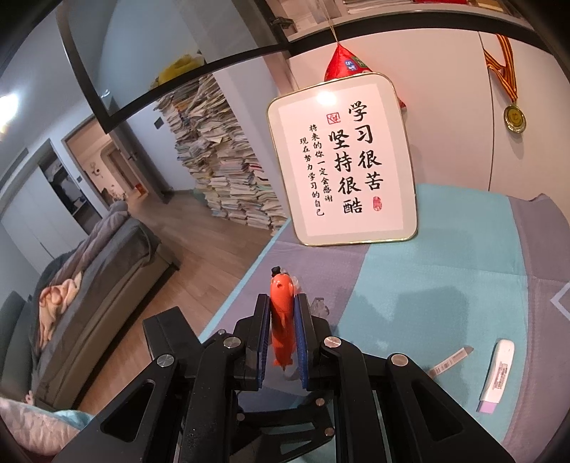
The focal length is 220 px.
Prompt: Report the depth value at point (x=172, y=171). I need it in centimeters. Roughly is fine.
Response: 244 cm

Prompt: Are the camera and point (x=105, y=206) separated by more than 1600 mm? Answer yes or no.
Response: yes

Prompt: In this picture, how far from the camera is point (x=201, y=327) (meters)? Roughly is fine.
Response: 1.00 m

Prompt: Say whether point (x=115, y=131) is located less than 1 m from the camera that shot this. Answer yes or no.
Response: no

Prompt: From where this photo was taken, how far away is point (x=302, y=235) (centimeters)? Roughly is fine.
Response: 35 cm

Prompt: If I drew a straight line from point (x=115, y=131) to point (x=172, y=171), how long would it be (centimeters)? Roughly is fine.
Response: 126 cm

